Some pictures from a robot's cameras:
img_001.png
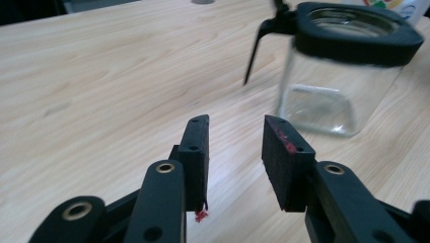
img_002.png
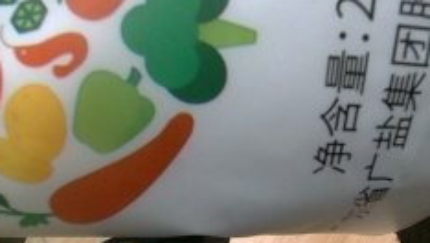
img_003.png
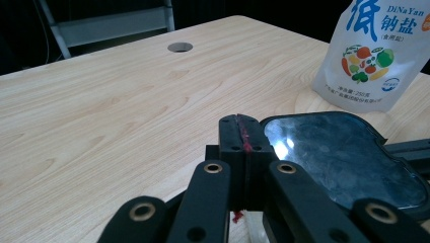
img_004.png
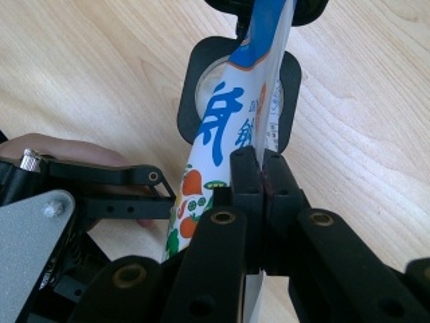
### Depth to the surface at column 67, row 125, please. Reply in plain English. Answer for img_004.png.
The camera's distance to the surface at column 67, row 125 comes out to 27.5 centimetres.

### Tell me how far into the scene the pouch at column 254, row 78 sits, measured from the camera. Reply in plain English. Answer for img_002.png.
The camera is separated from the pouch at column 254, row 78 by 5.5 centimetres.

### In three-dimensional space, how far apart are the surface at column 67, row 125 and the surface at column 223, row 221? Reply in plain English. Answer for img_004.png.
The segment joining the surface at column 67, row 125 and the surface at column 223, row 221 has a length of 24.9 centimetres.

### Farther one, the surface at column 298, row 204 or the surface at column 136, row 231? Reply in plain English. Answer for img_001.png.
Between the surface at column 298, row 204 and the surface at column 136, row 231, the object deeper in the scene is the surface at column 298, row 204.

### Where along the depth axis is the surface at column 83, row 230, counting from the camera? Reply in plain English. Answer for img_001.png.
From the look of it, the surface at column 83, row 230 is 5.0 centimetres from the camera.

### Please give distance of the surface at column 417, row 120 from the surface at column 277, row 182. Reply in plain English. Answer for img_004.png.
The vector from the surface at column 417, row 120 to the surface at column 277, row 182 has a length of 25.4 centimetres.

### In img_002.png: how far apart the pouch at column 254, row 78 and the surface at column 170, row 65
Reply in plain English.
The vector from the pouch at column 254, row 78 to the surface at column 170, row 65 has a length of 1.1 centimetres.

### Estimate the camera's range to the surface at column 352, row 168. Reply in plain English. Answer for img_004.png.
The scene depth at the surface at column 352, row 168 is 26.7 centimetres.

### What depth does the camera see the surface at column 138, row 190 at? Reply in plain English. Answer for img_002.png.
The surface at column 138, row 190 has a depth from the camera of 6.3 centimetres.

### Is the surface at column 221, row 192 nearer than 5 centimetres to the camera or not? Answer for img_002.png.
nope

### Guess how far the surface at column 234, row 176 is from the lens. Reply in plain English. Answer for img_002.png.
From the lens, the surface at column 234, row 176 is about 6.1 centimetres away.

